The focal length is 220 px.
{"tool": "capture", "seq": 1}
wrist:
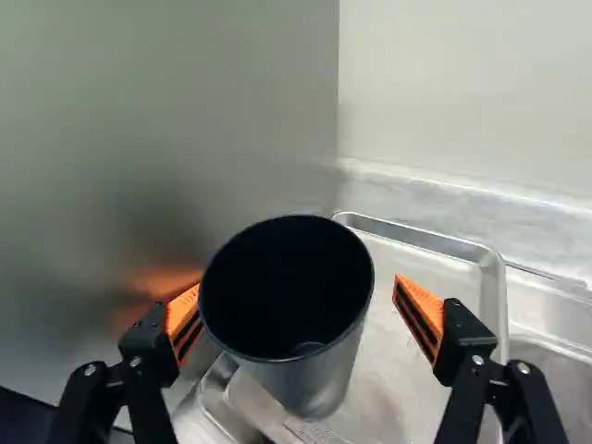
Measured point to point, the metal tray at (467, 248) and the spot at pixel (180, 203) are 34.9 centimeters apart.
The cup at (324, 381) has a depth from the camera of 10.8 centimeters.
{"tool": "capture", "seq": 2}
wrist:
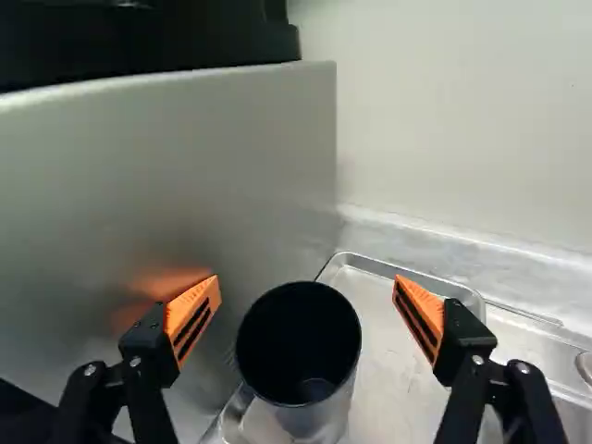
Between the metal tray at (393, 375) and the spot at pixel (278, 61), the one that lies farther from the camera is the metal tray at (393, 375).
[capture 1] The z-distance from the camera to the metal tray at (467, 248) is 30.5 centimeters.
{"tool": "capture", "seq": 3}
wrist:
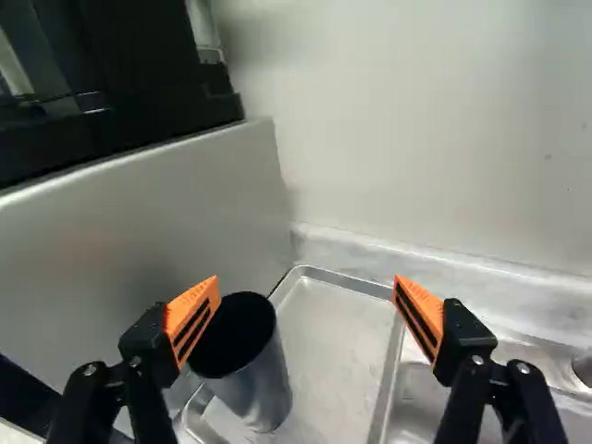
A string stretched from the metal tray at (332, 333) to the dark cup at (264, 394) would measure 18.3 centimeters.
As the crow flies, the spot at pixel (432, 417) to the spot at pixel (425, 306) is 27.0 centimeters.
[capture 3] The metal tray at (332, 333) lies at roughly 37.7 centimeters from the camera.
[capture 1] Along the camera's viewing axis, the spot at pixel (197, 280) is 16.6 centimeters out.
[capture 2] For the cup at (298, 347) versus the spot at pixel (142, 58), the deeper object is the cup at (298, 347).
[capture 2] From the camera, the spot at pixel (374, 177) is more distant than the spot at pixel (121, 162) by 26.8 centimeters.
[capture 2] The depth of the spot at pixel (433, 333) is 12.3 centimeters.
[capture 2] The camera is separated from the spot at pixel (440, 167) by 32.0 centimeters.
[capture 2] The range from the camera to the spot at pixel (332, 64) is 25.0 centimeters.
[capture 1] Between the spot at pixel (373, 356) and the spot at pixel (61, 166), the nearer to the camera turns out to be the spot at pixel (61, 166).
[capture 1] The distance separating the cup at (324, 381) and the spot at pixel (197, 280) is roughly 11.3 centimeters.
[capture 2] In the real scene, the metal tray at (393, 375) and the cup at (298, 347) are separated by 13.7 centimeters, point to point.
